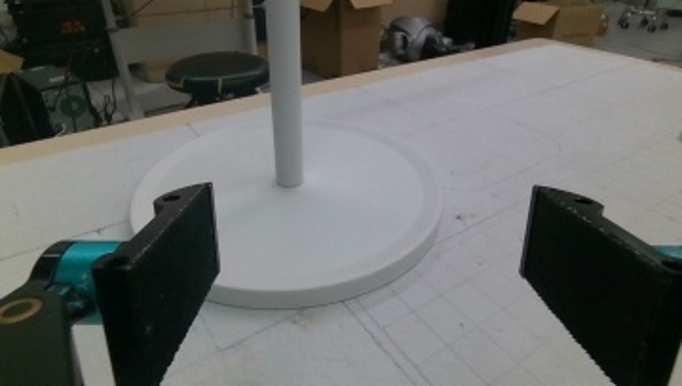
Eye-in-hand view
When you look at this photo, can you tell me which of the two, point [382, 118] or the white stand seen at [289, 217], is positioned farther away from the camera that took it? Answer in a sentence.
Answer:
Between point [382, 118] and the white stand seen at [289, 217], the object deeper in the scene is point [382, 118].
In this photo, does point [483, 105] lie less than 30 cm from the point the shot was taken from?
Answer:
No
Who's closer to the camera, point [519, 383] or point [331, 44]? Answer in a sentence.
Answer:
Of point [519, 383] and point [331, 44], nearest the camera position is point [519, 383].
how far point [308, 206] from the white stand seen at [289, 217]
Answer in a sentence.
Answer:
Point [308, 206] and the white stand seen at [289, 217] are 1.7 cm apart.
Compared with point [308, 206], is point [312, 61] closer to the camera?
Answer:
No
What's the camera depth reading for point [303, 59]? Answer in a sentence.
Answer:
Point [303, 59] sits 268.2 cm from the camera.
